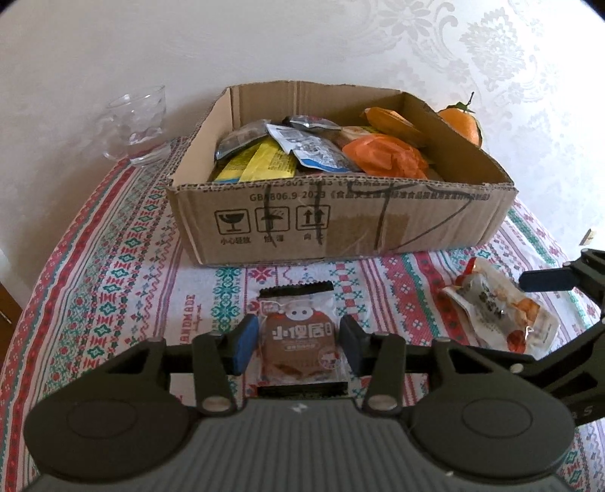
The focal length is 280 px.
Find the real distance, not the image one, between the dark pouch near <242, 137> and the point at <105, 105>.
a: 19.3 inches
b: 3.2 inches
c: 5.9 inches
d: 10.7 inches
d: 10.7 inches
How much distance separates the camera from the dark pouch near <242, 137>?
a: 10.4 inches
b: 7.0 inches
a: 10.4 inches
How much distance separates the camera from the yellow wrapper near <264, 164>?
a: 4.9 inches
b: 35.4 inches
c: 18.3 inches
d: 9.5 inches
d: 9.5 inches
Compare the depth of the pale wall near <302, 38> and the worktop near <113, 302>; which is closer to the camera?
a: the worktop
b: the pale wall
a: the worktop
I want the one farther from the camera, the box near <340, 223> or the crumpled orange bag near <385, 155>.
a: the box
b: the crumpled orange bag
b: the crumpled orange bag
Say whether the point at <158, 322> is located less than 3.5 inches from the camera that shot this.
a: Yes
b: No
b: No
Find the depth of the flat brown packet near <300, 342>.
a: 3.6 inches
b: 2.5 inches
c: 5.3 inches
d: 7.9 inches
c: 5.3 inches
